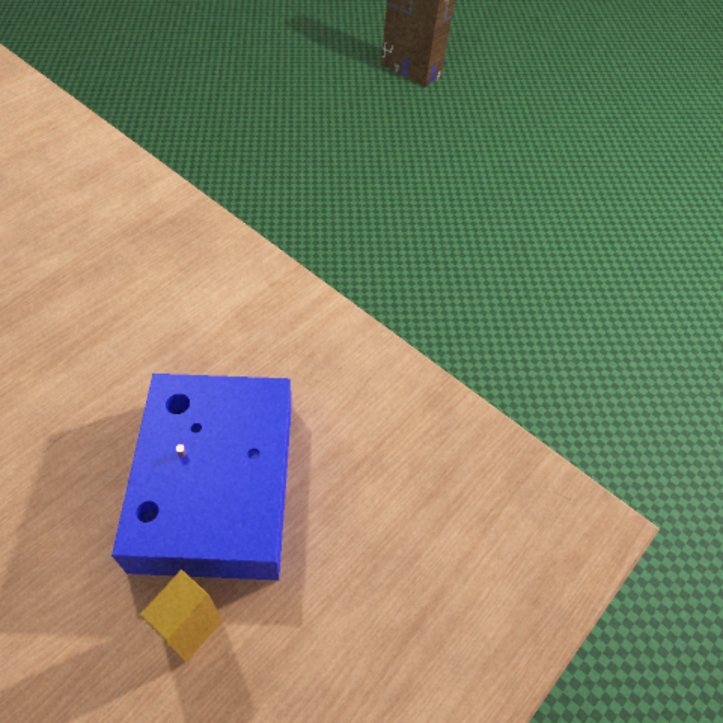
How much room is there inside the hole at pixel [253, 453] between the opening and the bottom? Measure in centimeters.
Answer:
0.3 centimeters
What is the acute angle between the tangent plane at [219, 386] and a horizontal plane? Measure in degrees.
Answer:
0 degrees
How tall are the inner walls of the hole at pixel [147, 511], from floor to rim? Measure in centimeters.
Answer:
1.4 centimeters
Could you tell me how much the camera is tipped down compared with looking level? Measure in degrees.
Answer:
55 degrees
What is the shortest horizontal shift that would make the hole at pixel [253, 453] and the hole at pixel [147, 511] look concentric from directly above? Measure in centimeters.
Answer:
6.6 centimeters
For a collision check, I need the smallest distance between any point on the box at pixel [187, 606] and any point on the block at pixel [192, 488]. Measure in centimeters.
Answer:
1.2 centimeters
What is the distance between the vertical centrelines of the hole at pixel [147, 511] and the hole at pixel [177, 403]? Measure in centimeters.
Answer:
6.8 centimeters
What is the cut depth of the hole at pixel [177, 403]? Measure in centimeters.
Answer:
2.0 centimeters
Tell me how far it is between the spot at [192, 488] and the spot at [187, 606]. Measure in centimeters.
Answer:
7.2 centimeters
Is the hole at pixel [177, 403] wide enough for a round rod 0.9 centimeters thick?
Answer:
yes
